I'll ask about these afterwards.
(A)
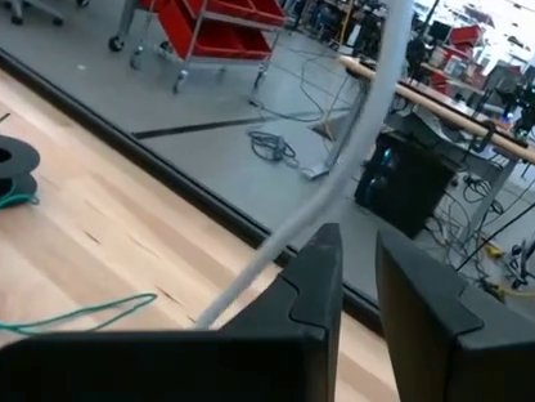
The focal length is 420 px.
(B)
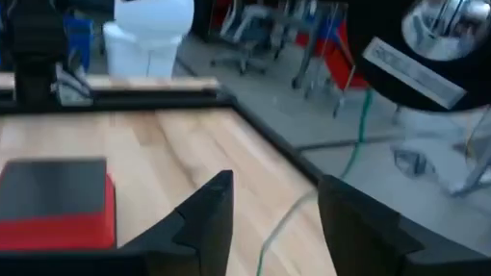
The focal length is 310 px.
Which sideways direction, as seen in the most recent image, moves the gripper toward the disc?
Right

